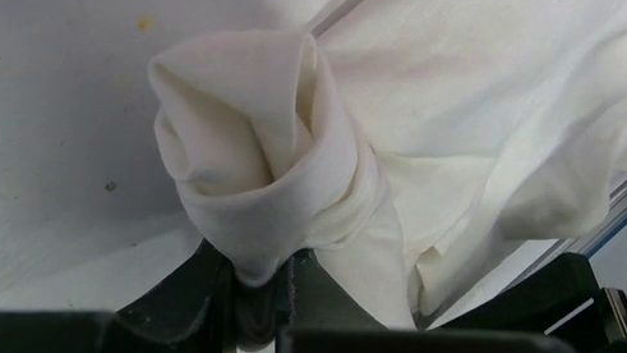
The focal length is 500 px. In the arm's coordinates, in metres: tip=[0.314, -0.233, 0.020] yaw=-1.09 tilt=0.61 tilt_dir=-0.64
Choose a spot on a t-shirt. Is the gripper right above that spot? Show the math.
T-shirt: pixel (262, 166)
Where the gripper would land: (245, 204)
Error right in the image ≈ -0.008 m, after correcting for the viewing angle (in raw pixels, the point is right of the landing spot)
Error up in the image ≈ 0.034 m
Image right, in the arm's axes = (cos(yaw), sin(yaw)) = (cos(-1.09), sin(-1.09)) = (0.462, -0.887)
Image up, in the arm's axes = (-sin(yaw), cos(yaw)) = (0.887, 0.462)
Move = error right * image right + error up * image up = -0.008 * (0.462, -0.887) + 0.034 * (0.887, 0.462) = (0.026, 0.023) m
Target = tip + move = (0.314, -0.233) + (0.026, 0.023) = (0.340, -0.210) m
Distance to move = sqrt(0.026^2 + 0.023^2) = 0.035 m
Lined up (within 0.02 m)? 0.035 >= 0.02, so no
